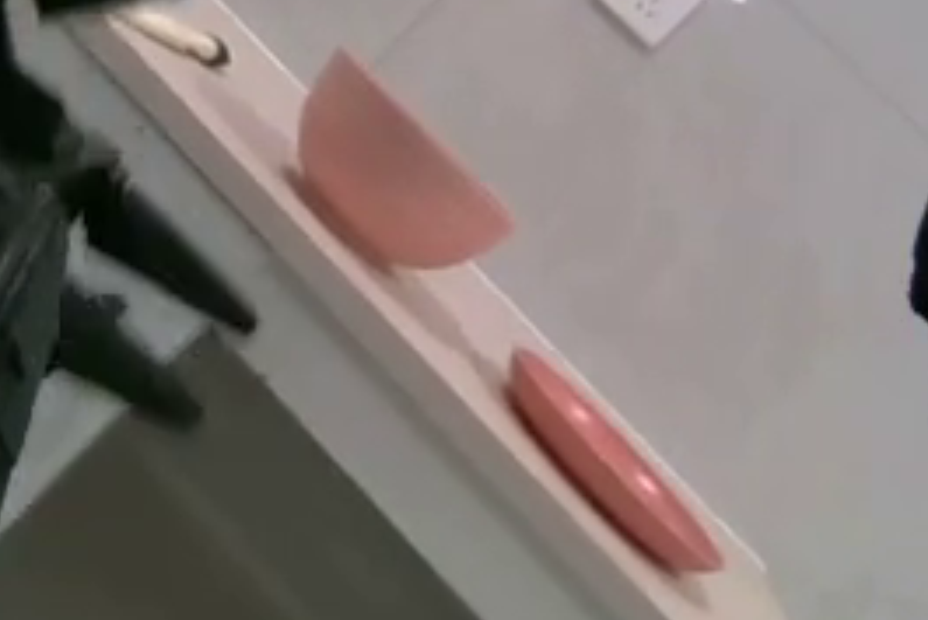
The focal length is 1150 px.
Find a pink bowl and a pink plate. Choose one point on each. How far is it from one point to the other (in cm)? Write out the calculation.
Pink bowl: at (411, 211), depth ≈ 59.9 cm
Pink plate: at (590, 460), depth ≈ 57.6 cm
Gap across the image ≈ 15.5 cm
Depth gap = 59.9 − 57.6 = 2.3 cm
Total distance = √(gap across the image² + depth gap²) = √(15.5² + 2.3²) = 15.7 cm
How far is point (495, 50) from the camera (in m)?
1.15
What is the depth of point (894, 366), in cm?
106.4
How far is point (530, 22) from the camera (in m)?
1.14
